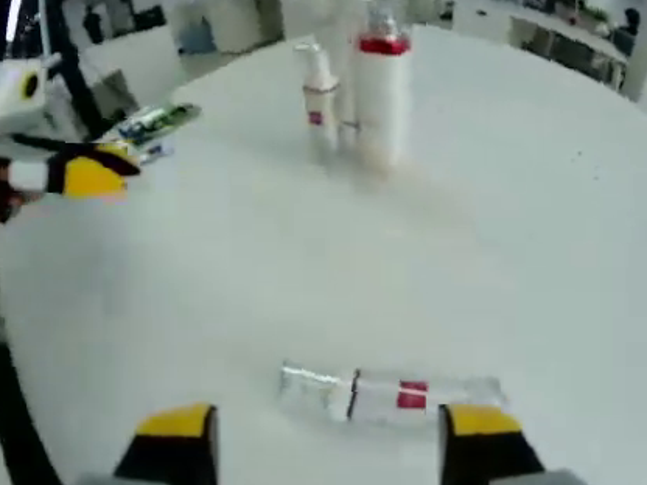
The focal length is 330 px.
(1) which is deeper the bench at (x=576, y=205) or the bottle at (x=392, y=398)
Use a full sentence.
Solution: Of the bench at (x=576, y=205) and the bottle at (x=392, y=398), the one sitting further away is the bench.
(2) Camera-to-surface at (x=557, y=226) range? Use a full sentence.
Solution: From the viewpoint of this photo, the surface at (x=557, y=226) is 24.7 cm away.
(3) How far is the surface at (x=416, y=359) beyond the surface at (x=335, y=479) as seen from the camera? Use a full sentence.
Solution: The difference in camera distance, the surface at (x=416, y=359) minus the surface at (x=335, y=479), is 4.3 cm.
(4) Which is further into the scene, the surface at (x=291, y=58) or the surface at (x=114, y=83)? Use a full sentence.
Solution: Looking at the surface at (x=291, y=58) and the surface at (x=114, y=83), the one further back is the surface at (x=114, y=83).
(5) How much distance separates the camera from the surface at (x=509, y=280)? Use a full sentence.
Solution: The image puts the surface at (x=509, y=280) at a depth of 21.5 cm.
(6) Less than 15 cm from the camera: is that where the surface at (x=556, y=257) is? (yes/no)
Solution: No
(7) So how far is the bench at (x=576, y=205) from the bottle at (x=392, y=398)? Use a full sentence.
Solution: The estimated distance from the bottle at (x=392, y=398) to the bench at (x=576, y=205) is 28.2 cm.
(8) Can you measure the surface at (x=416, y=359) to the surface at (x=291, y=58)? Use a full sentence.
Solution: The Euclidean distance from the surface at (x=416, y=359) to the surface at (x=291, y=58) measures 62.5 cm.
